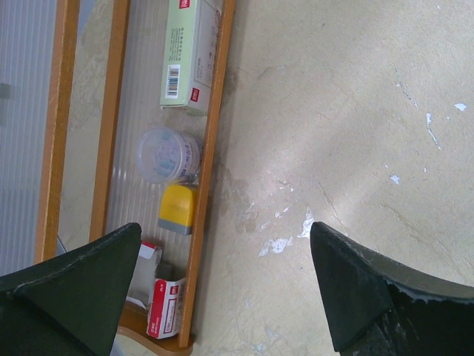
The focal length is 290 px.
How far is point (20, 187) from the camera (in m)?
0.238
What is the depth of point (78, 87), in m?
0.451
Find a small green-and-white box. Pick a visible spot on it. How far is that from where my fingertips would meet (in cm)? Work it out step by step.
Where the fingertips would meet: at (224, 229), depth ≈ 14.8 cm
Small green-and-white box: at (193, 18), depth ≈ 26.9 cm
Ahead = object depth − fingertip depth = 26.9 − 14.8 = 12.1 cm
Right of the fingertips ≈ -3.6 cm
Down from the fingertips ≈ -17.7 cm
Distance = √(ahead² + right² + down²) = √(12.1² + (-3.6)² + (-17.7)²) = 21.7 cm
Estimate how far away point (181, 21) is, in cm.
27.5
